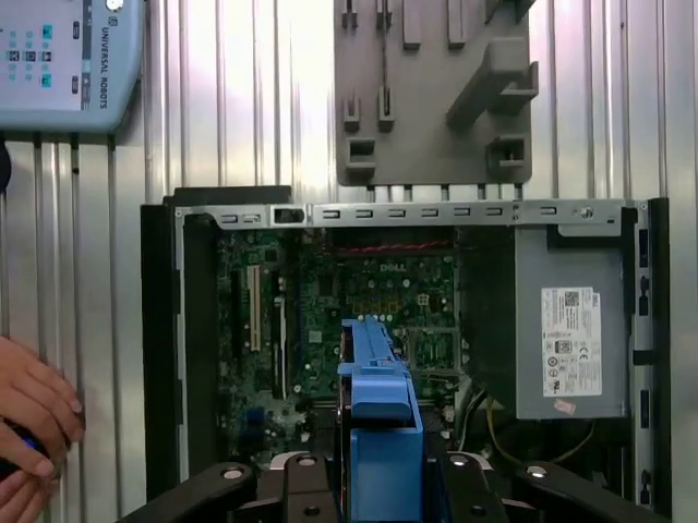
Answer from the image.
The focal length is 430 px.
sensor-to-disk located at [376, 414] distance: 12.6 cm
the teach pendant located at [67, 56] range from camera: 43.2 cm
pixel [404, 130] distance from viewpoint: 46.0 cm
camera-nearest of pixel [666, 448] and pixel [60, 307]: Pixel [666, 448]
estimated 3D distance, pixel [60, 307] to the disk located at [376, 414]: 46.9 cm
camera-nearest of pixel [339, 100] and pixel [283, 199]: Pixel [283, 199]
depth reading for pixel [578, 179]: 46.8 cm
pixel [590, 178] camera distance: 46.8 cm
